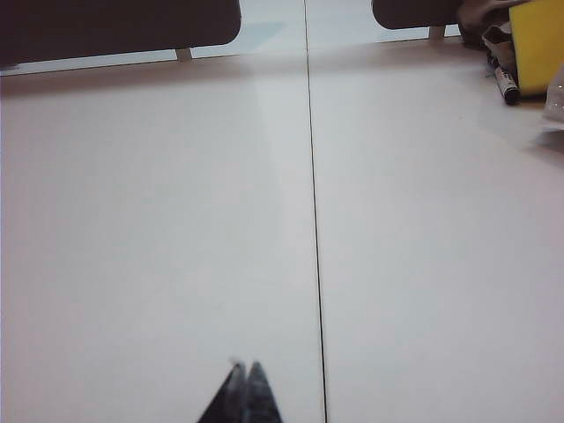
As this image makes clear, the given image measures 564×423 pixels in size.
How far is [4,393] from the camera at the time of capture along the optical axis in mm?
219

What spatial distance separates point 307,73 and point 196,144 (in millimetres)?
222

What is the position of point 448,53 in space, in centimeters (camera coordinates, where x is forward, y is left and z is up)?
(57.5, -23.0, 22.4)

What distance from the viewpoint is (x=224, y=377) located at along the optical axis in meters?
0.215

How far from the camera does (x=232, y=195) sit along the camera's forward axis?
13.69 inches

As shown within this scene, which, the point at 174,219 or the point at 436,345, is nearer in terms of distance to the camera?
the point at 436,345

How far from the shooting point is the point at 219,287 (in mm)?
266

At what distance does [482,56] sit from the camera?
0.554 m

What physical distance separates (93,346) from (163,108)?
1.138 ft

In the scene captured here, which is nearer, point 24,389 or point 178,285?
point 24,389

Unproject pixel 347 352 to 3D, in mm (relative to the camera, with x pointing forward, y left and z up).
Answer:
(220, -33, -78)

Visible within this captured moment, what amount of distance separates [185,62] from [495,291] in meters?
0.580

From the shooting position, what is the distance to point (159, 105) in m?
0.520

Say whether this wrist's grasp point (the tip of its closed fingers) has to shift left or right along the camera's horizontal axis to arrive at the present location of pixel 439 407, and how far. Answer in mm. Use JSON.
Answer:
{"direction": "right", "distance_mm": 82}

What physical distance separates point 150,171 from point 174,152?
38 millimetres

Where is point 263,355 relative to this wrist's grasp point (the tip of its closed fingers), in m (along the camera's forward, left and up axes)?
(0.127, 0.004, -0.044)

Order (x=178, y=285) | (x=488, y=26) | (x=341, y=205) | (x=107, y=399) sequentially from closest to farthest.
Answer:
(x=107, y=399) → (x=178, y=285) → (x=341, y=205) → (x=488, y=26)

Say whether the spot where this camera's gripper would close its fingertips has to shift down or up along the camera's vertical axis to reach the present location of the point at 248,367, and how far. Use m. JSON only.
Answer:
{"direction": "down", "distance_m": 0.049}

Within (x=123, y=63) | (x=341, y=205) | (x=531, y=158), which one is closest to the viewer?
(x=341, y=205)

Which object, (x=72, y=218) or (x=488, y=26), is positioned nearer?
(x=72, y=218)

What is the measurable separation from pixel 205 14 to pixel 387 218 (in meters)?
0.465

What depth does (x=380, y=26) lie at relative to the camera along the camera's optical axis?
27.81 inches

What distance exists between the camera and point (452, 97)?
462 millimetres

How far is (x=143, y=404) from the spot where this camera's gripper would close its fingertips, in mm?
144

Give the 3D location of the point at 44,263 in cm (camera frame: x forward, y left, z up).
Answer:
(30.1, 18.1, -3.9)

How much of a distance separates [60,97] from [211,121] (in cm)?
26.6

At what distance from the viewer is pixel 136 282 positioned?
0.908ft
